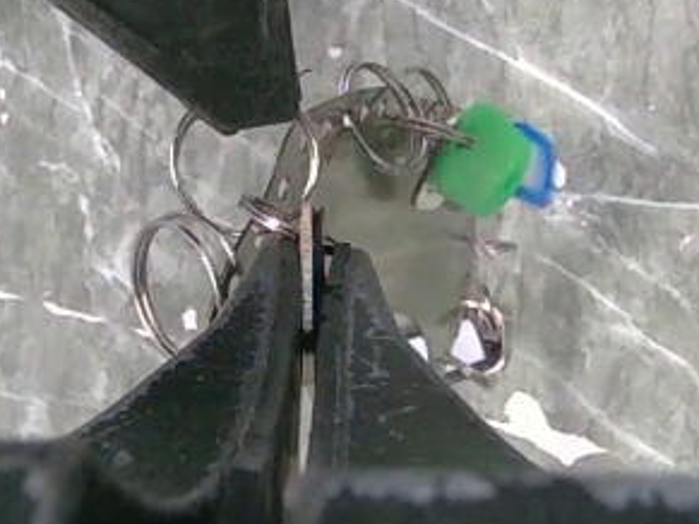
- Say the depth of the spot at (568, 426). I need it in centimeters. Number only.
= 33.7
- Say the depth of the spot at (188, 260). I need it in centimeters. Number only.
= 38.9
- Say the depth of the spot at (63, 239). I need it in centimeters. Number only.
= 40.8
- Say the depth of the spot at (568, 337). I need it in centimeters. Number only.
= 34.0
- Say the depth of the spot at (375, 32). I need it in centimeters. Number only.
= 37.5
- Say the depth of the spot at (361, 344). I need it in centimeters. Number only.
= 10.5
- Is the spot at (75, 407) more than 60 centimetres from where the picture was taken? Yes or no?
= no
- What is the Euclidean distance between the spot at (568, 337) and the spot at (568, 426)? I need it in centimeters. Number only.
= 2.8
